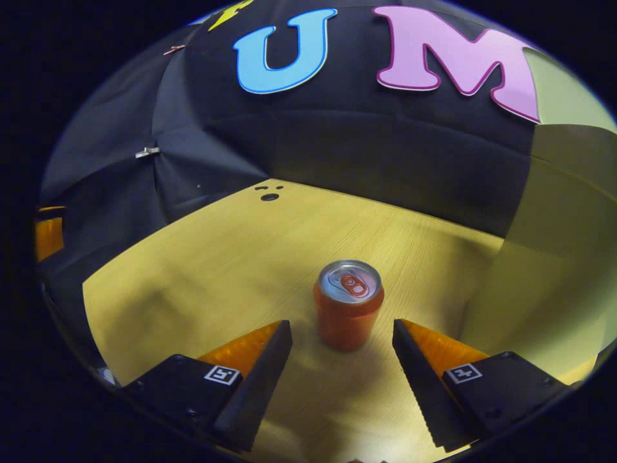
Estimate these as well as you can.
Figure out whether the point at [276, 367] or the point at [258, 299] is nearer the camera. The point at [276, 367]
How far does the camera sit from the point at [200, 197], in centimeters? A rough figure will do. 79 cm
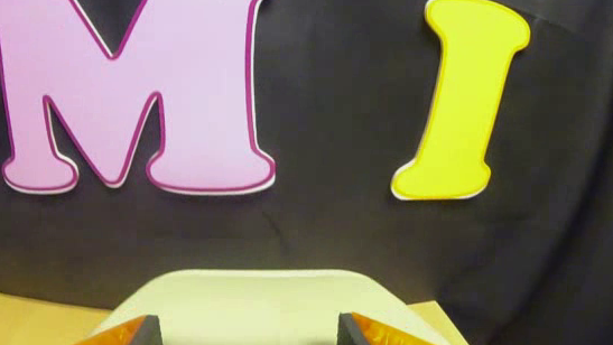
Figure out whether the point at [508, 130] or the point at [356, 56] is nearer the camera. The point at [356, 56]
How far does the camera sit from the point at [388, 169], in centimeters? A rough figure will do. 44 cm
